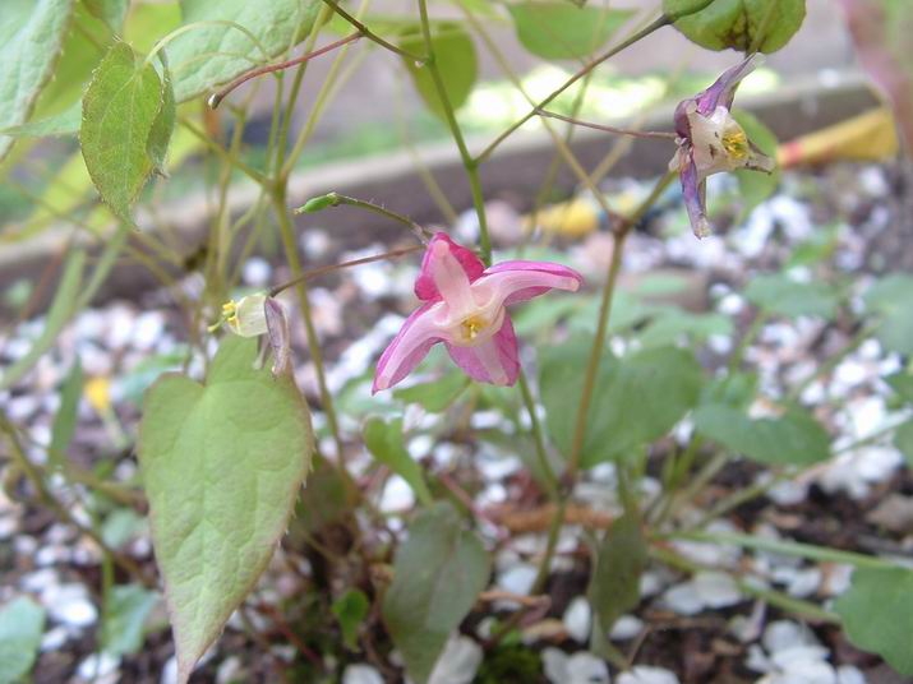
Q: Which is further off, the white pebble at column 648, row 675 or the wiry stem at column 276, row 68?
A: the white pebble
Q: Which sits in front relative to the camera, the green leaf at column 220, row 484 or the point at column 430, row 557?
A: the green leaf at column 220, row 484
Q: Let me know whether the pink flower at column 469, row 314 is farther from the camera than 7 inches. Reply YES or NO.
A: YES
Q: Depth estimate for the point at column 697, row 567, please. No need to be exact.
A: 13 inches
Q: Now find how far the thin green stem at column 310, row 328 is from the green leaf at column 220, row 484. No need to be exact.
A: 2 inches
